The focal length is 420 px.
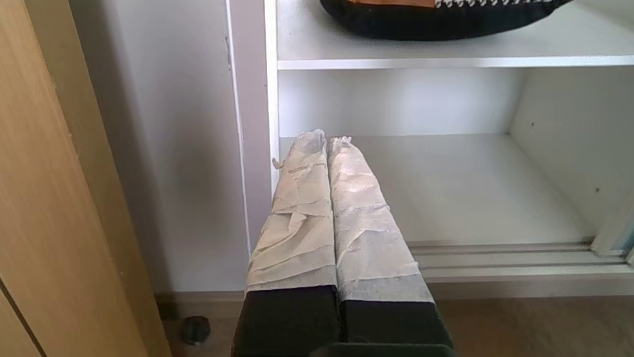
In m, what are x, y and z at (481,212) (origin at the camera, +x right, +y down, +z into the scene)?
(0.395, 0.082, 1.057)

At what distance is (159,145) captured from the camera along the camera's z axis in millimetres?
602

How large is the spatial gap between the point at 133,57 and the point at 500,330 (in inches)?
33.58

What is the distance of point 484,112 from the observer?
128.8 cm

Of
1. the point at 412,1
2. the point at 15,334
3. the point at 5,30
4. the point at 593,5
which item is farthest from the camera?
the point at 593,5

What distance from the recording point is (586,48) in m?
0.760

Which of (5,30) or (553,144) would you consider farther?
(553,144)

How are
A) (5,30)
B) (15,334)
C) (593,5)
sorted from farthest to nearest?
(593,5) → (15,334) → (5,30)

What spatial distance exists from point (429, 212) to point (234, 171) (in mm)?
571

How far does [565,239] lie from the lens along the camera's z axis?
995 millimetres

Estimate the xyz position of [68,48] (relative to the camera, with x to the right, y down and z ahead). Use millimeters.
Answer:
(-164, -86, 264)

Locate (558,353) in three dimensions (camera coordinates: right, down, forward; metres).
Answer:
(0.469, 0.340, 0.870)

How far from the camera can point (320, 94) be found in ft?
3.963

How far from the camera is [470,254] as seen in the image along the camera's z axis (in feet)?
3.120

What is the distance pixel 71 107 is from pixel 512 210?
1.025 metres

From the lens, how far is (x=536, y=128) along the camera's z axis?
120.4 cm

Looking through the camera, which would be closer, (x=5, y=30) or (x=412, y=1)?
(x=5, y=30)

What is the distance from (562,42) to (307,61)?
46.6cm

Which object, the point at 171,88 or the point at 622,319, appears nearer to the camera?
the point at 171,88

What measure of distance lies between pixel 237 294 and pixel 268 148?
342 millimetres

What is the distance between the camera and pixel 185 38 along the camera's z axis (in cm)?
52.0

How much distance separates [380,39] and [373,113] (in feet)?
1.709

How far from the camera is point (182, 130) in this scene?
1.956ft
